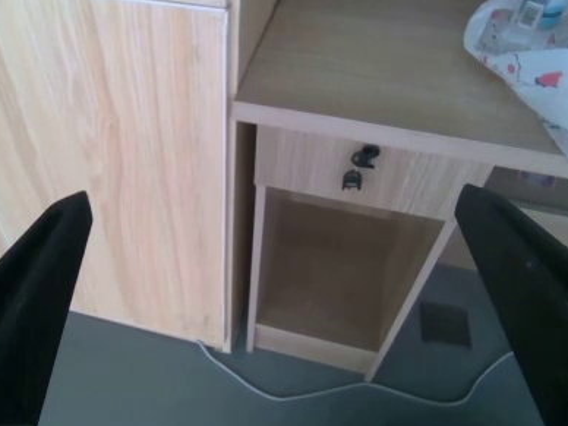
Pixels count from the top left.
Taking depth into account, the surface at (107,249) and the surface at (170,71) are 14.3 in apart.
As for the surface at (551,90) and the surface at (508,264), the farther away is the surface at (551,90).
Behind the surface at (107,249), at a greater camera distance, sits the surface at (204,359), by 8.2 in.
The surface at (267,163) has a depth from the camera of 24.2 in.
